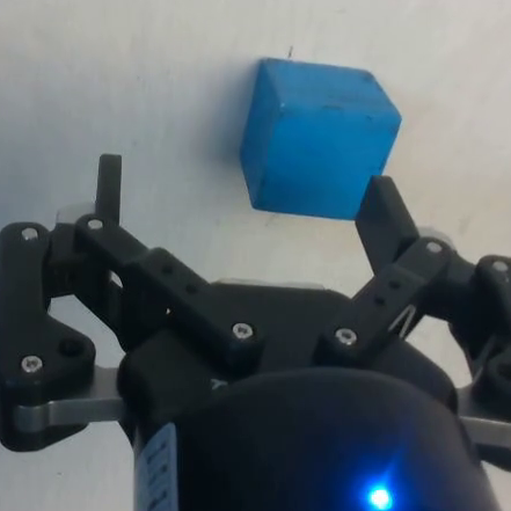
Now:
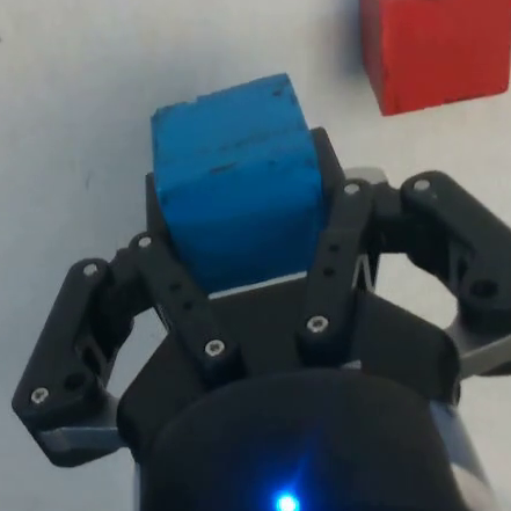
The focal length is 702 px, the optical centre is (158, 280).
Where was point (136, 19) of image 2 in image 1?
[424, 87]
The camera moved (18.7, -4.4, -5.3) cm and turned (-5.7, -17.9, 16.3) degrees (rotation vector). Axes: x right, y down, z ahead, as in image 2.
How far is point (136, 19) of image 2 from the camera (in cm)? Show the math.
Same point in image 1: (424, 87)
Lens distortion: small
With the camera's turn undone = (424, 87) rotated by (5.7, 17.9, -16.3) degrees = (637, -153)
Parallax in x = 637 − 136 = 501 px
Pixels from centre = 637 − 158 = 479 px
Depth = (focal length × move right − pixels from centre × move ahead) / parallax = (702 × 18.7 − 479 × (-5.3)) / 501 = (13127.4 − (-2538.7)) / 501 = 15666.1 / 501 = 31.3 cm
